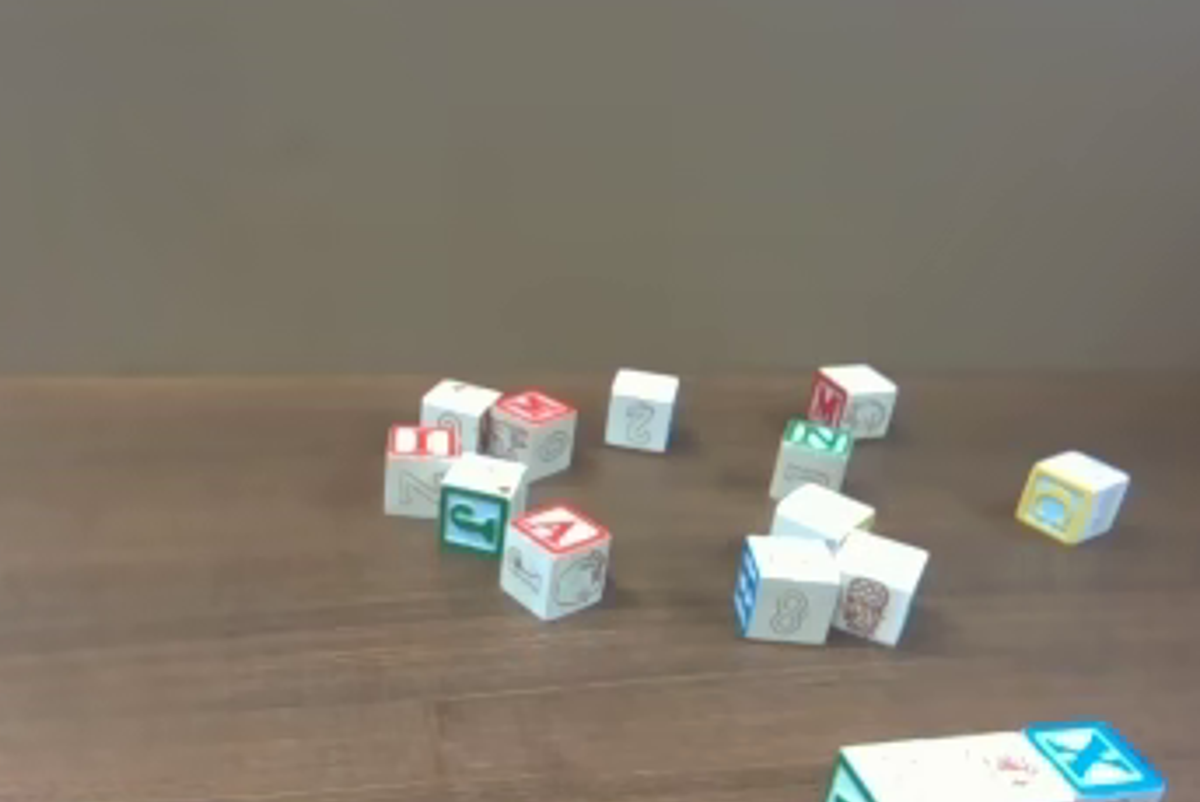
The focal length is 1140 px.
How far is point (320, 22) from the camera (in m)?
0.539
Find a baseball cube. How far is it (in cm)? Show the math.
Pixel: (785, 579)
Edges: (787, 537), (787, 639)
Size in the image = 639 - 537 = 102 px
Physical size ≈ 3.8 cm
Distance from the camera = focal length · physical size / size in the image = 1140 · 3.8 / 102 = 42.5 cm
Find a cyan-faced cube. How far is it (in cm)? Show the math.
Pixel: (1072, 492)
Edges: (1054, 537), (1090, 457)
Size in the image = √((1090 - 1054)² + (537 - 457)²) = 88 px
Physical size ≈ 3.9 cm
Distance from the camera = focal length · physical size / size in the image = 1140 · 3.9 / 88 = 50.5 cm
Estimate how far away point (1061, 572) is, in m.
0.488
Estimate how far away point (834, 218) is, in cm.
63.0
